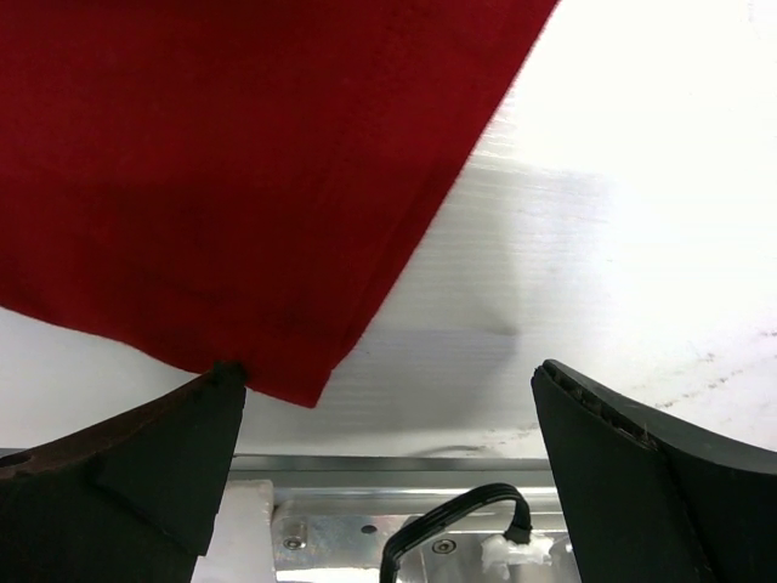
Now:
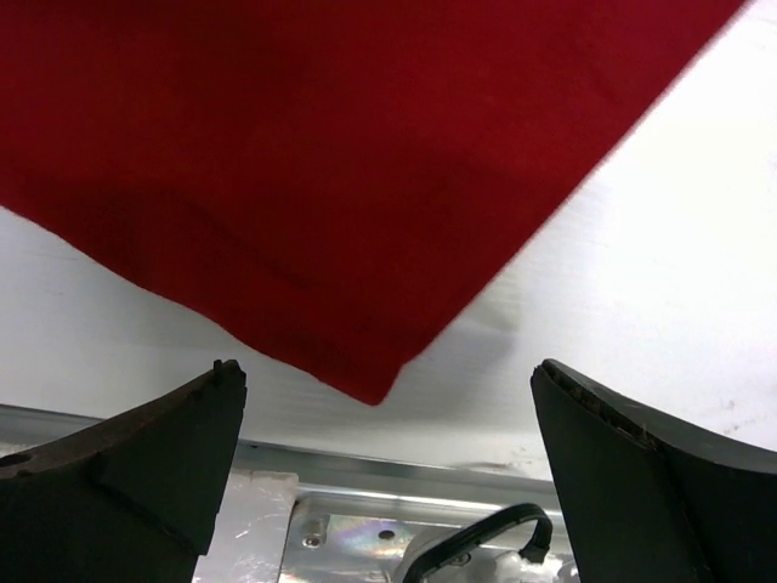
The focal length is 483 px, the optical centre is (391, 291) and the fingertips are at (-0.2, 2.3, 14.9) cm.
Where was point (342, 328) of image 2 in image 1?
[263, 337]
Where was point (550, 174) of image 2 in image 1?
[430, 149]
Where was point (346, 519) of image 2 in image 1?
[327, 518]
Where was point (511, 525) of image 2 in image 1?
[479, 505]
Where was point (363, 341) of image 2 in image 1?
[287, 347]
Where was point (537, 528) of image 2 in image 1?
[516, 509]
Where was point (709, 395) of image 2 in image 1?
[686, 351]
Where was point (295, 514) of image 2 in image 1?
[275, 518]
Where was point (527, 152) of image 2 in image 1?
[400, 130]
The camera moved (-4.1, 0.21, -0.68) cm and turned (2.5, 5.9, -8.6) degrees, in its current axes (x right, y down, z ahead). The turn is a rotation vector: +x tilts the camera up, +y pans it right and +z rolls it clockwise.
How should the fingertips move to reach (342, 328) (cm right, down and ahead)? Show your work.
Same point in image 1: (263, 337)
Lens distortion: small
Corrected for the turn = (263, 337) rotated by (-2.5, -5.9, 8.6) degrees = (200, 336)
Shift in x = 200 - 342 = -142 px
Pixels from centre = 200 - 391 = -191 px
Depth = (focal length * move right - pixels from centre * move ahead) / shift = (483 * (-4.1) - (-191) * (-0.68)) / (-142) = (-1980.3 - 129.88) / (-142) = -2110.18 / (-142) = 14.9 cm
Right of the camera = (x - centre x) * depth / focal length = (342 - 391) * 14.9 / 483 = -1.5 cm
Down from the camera = (y - centre y) * depth / focal length = (328 - 291) * 14.9 / 483 = 1.1 cm
From the fingertips = (right, down, depth) - fingertips = (-1.5, 1.1, 14.9) - (-0.2, 2.3, 14.9) = (-1.3, -1.2, 0.0) cm
Between the fingers? maybe
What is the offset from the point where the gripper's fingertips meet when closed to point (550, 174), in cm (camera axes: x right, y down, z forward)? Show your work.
Same point in image 1: (430, 149)
Lens distortion: small
Corrected for the turn = (430, 149) rotated by (-2.5, -5.9, 8.6) degrees = (399, 176)
Shift in x = 399 - 550 = -151 px
Pixels from centre = 399 - 391 = 8 px
Depth = (focal length * move right - pixels from centre * move ahead) / shift = (483 * (-4.1) - 8 * (-0.68)) / (-151) = (-1980.3 - (-5.44)) / (-151) = -1974.86 / (-151) = 13.1 cm
Right of the camera = (x - centre x) * depth / focal length = (550 - 391) * 13.1 / 483 = 4.3 cm
Down from the camera = (y - centre y) * depth / focal length = (174 - 291) * 13.1 / 483 = -3.2 cm
From the fingertips = (right, down, depth) - fingertips = (4.3, -3.2, 13.1) - (-0.2, 2.3, 14.9) = (4.5, -5.5, -1.8) cm
Between the fingers? no
